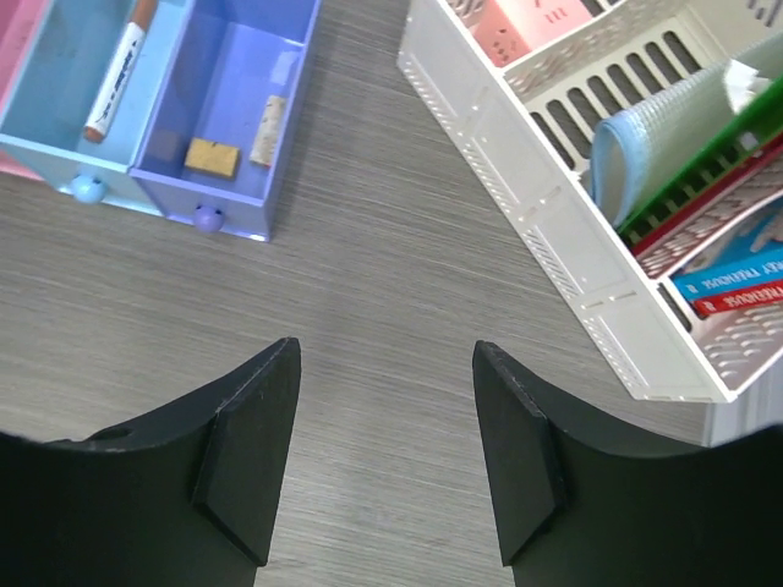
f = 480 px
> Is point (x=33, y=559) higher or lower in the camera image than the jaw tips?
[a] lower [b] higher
[a]
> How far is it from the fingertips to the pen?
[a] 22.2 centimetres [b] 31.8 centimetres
[b]
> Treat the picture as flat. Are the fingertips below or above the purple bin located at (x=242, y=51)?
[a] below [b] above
[a]
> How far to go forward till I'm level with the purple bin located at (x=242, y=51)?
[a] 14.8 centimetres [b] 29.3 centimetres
[b]
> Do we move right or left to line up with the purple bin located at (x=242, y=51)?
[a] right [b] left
[b]
